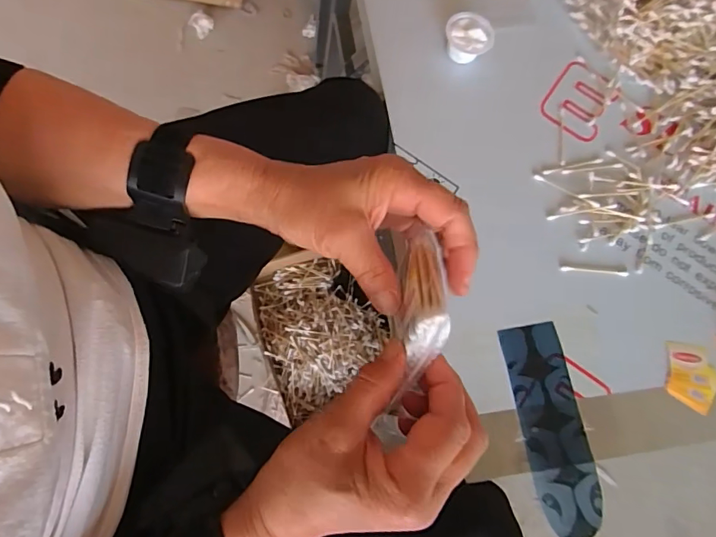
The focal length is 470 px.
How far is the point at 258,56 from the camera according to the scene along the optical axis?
1.035 m

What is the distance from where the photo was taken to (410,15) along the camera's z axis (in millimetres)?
567

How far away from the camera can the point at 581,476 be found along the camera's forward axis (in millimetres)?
451

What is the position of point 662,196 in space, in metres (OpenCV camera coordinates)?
(0.322, -0.077, 0.536)

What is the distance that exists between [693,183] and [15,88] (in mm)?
633

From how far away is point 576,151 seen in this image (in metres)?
0.543

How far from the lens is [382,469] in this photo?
0.218 metres

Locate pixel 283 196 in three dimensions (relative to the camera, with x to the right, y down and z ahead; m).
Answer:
(-0.043, -0.041, 0.265)

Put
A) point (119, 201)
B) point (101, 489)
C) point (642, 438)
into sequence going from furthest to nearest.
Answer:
1. point (642, 438)
2. point (119, 201)
3. point (101, 489)

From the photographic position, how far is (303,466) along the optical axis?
0.228 m

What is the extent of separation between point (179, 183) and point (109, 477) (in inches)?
6.86

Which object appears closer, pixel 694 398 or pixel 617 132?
pixel 694 398

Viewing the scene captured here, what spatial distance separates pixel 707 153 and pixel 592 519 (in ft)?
1.300

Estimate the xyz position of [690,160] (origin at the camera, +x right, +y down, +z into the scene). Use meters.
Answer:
(0.357, -0.118, 0.546)

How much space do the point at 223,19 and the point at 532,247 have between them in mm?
904

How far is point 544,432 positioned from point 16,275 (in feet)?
1.460

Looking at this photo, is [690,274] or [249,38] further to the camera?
[249,38]

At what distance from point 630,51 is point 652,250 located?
0.237m

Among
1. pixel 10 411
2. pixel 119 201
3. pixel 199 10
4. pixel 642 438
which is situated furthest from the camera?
pixel 199 10

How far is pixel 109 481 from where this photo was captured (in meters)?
0.254

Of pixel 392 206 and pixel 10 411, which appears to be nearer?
pixel 10 411

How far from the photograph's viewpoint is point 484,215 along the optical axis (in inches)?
19.87

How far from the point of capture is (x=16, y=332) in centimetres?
17.3
